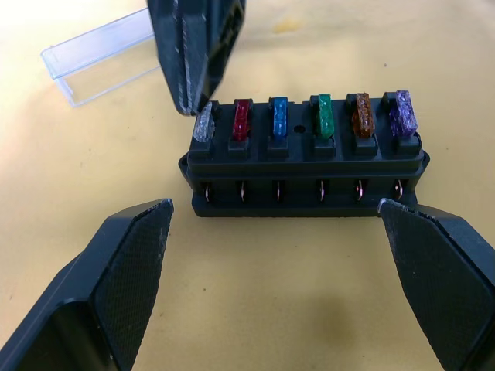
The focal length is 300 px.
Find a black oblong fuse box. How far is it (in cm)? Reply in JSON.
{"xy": [322, 156], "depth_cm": 12.1}
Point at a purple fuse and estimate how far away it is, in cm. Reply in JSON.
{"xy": [403, 119], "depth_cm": 11.6}
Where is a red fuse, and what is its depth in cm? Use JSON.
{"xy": [241, 127], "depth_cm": 12.5}
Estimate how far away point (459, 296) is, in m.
0.064
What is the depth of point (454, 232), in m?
0.069
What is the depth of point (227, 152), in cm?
12.6
